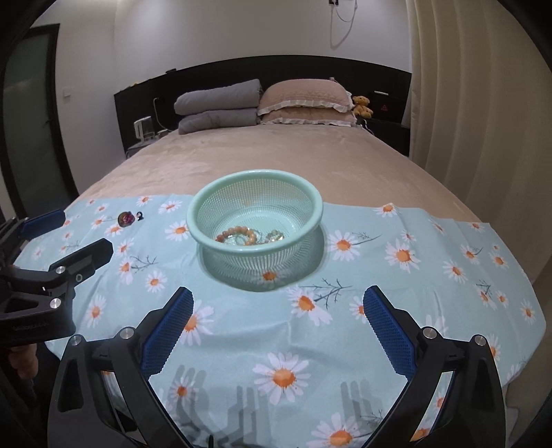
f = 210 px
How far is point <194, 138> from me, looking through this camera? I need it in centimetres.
114 centimetres.

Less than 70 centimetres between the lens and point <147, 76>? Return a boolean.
False

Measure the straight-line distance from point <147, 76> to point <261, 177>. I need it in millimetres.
2196 millimetres.

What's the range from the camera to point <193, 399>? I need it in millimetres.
164 millimetres.

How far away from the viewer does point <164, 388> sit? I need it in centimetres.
17 centimetres.

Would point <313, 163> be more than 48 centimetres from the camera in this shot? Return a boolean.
True

